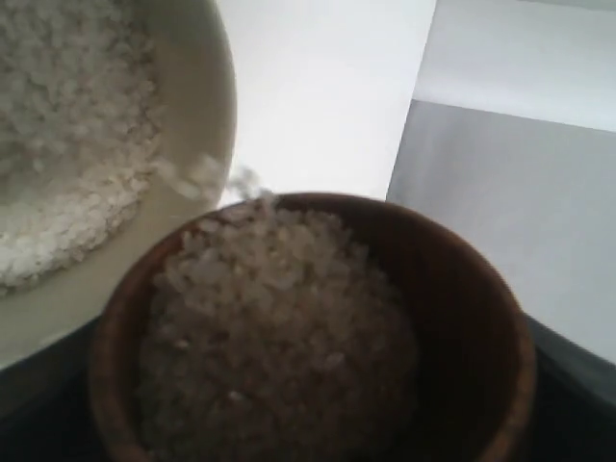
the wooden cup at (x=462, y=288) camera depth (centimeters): 9.8
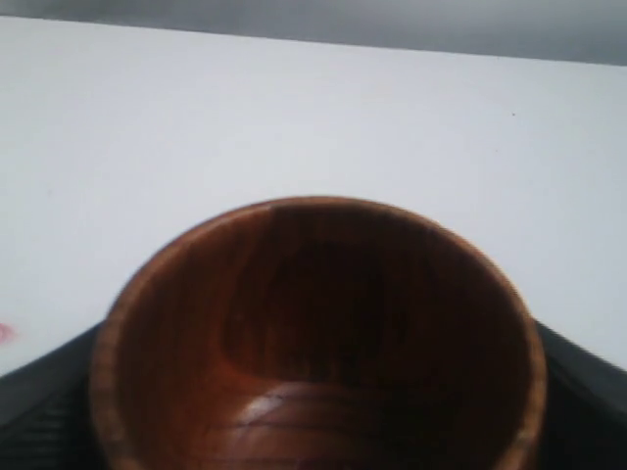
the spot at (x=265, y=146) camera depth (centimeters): 28.5
